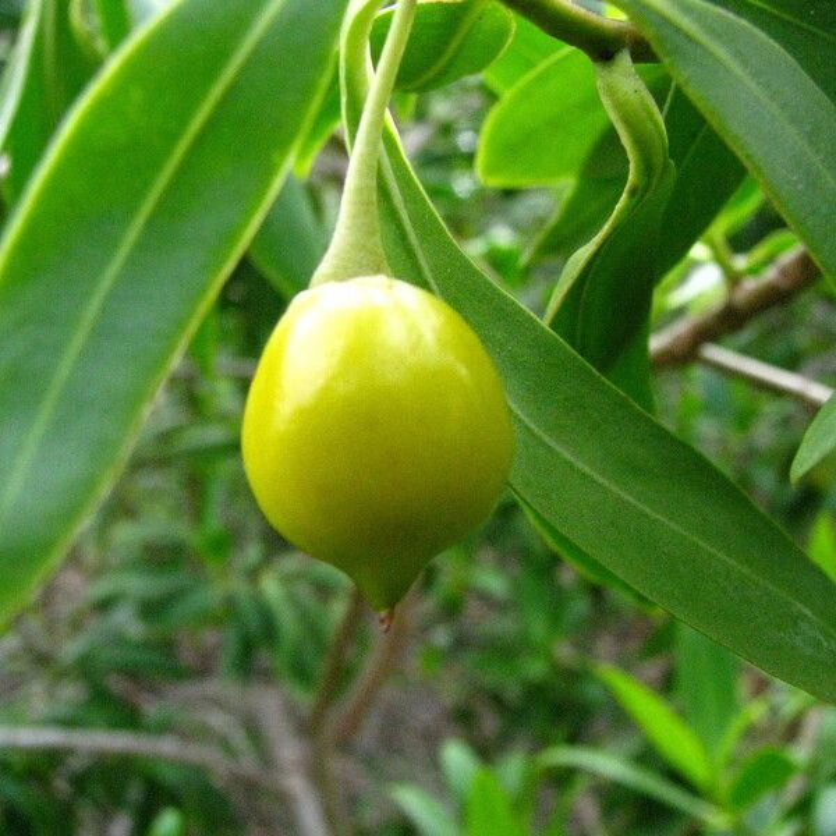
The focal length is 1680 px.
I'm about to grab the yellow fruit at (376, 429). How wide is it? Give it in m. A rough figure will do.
approximately 0.02 meters

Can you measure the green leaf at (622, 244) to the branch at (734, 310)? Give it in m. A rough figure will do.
approximately 0.09 meters

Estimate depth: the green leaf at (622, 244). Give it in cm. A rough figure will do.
approximately 15 centimeters

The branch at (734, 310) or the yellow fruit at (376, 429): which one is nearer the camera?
the yellow fruit

